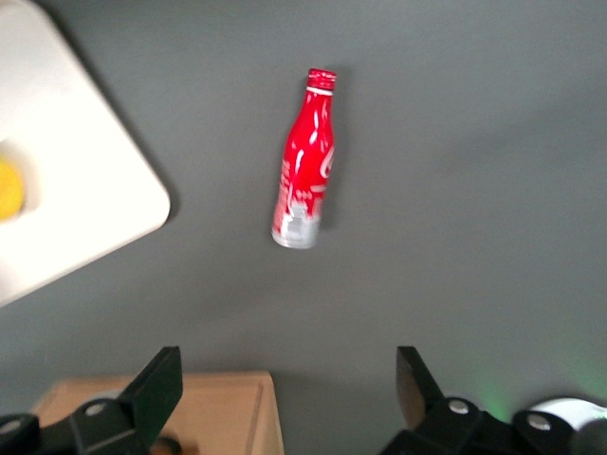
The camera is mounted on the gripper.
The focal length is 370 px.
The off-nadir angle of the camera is 22 degrees.
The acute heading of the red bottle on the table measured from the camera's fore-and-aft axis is 9 degrees.
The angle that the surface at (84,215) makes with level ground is 1 degree.
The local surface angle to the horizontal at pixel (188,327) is 0 degrees.
